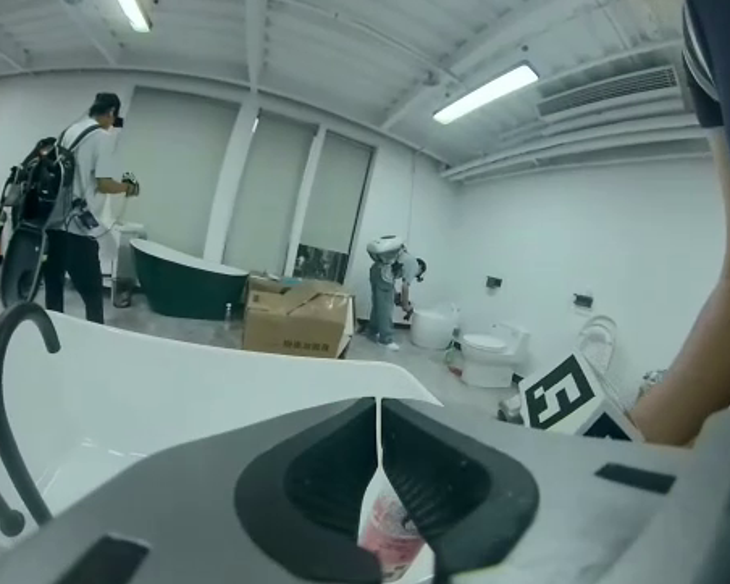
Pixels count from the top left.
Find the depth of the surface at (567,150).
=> About 72.3 in.
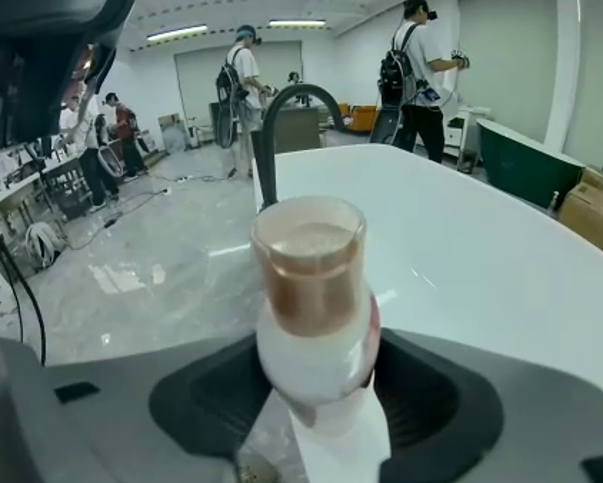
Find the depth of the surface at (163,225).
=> About 72.9 in.
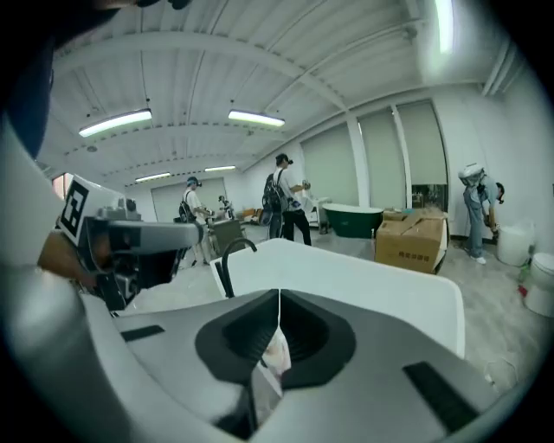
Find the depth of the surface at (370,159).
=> About 93.9 in.
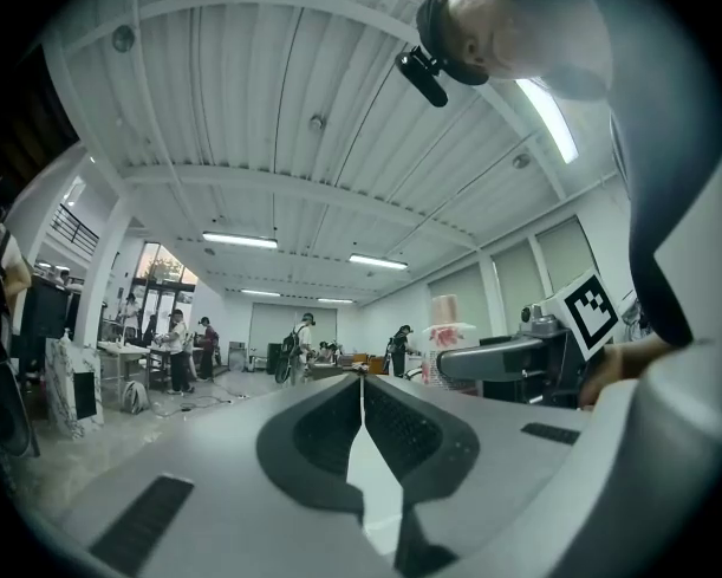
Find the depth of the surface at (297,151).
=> About 60.5 in.
